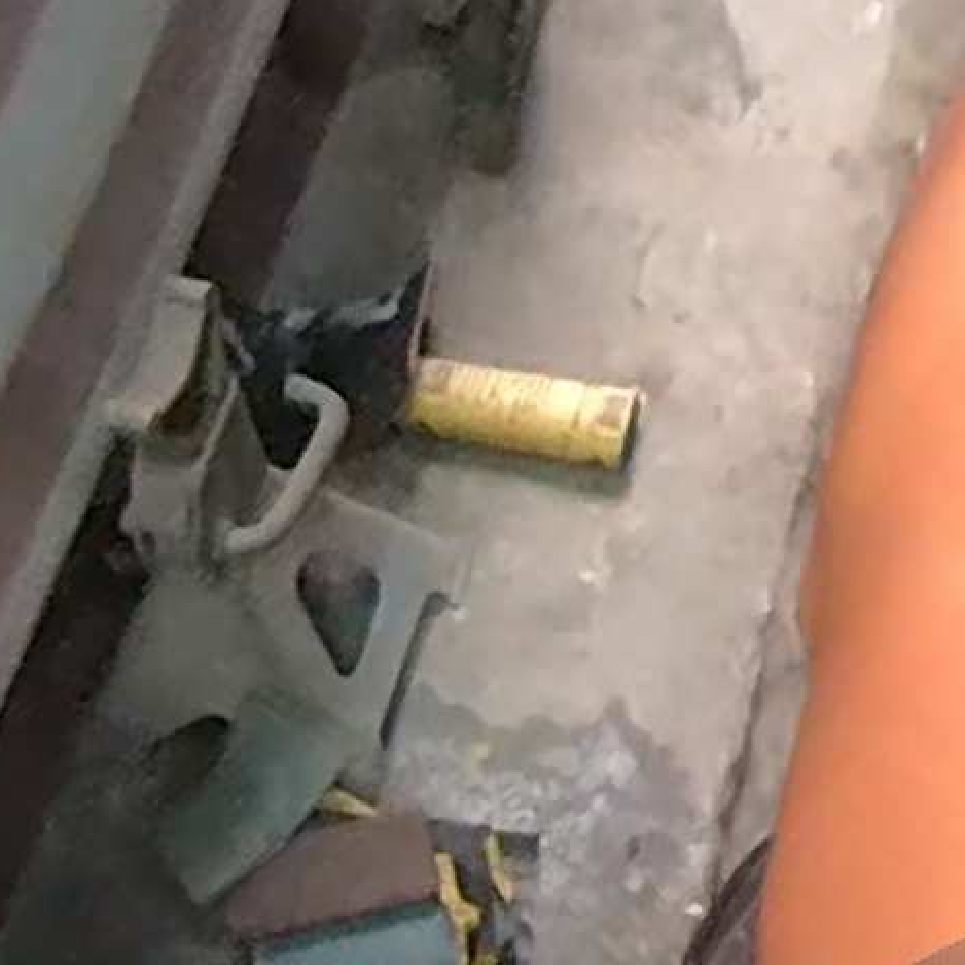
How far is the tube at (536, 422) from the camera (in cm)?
94.5
